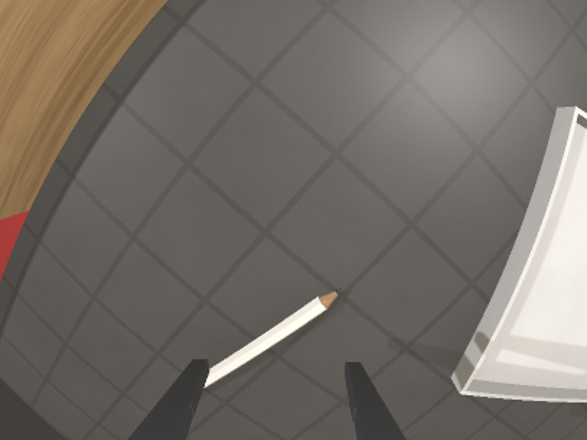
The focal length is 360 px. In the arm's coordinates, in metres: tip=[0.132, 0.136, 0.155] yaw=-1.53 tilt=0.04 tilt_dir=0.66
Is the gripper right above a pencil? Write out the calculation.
Pencil: at (271, 336)
Spot straight below the gripper: (286, 295)
Offset right in the picture ≈ -0.008 m
Offset up in the picture ≈ -0.022 m
Picture right, in the arm's axes = (cos(yaw), sin(yaw)) = (cos(-1.53), sin(-1.53)) = (0.041, -0.999)
Picture up, in the arm's axes = (-sin(yaw), cos(yaw)) = (0.999, 0.041)
Move = offset right × picture right + offset up × picture up = -0.008 × (0.041, -0.999) + (-0.022) × (0.999, 0.041) = (-0.022, 0.007) m
Goal = tip + move = (0.132, 0.136) + (-0.022, 0.007) = (0.110, 0.143) m
Length of the move = √((-0.022)² + 0.007²) = 0.023 m
Lined up (within 0.02 m)? 0.023 ≥ 0.02, so no
